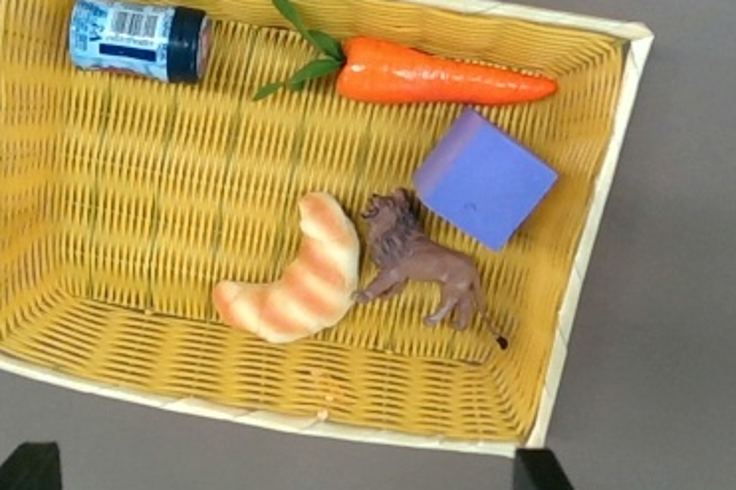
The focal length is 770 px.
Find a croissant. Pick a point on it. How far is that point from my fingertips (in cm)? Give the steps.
Where the fingertips would meet: pixel (295, 465), depth ≈ 16.4 cm
Croissant: pixel (312, 296), depth ≈ 51.7 cm
Forward = object depth − fingertip depth = 51.7 − 16.4 = 35.3 cm
Right of the fingertips ≈ -1.2 cm
Down from the fingertips ≈ 1.5 cm
Distance = √(forward² + right² + down²) = √(35.3² + (-1.2)² + 1.5²) = 35.4 cm
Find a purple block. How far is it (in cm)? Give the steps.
Position in the image: (481, 177)
Edge pixels: (451, 222), (513, 139)
Size in pixels = √((513 − 451)² + (222 − 139)²) = 104 px
True size ≈ 6.3 cm
Depth = focal length × true size / size in pixels = 770 × 6.3 / 104 = 46.6 cm
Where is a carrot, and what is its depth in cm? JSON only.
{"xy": [377, 72], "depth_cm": 47.8}
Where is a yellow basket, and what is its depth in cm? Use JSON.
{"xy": [131, 191], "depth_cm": 53.5}
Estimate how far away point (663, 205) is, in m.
0.525
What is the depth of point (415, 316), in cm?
54.9
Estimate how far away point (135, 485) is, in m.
0.596
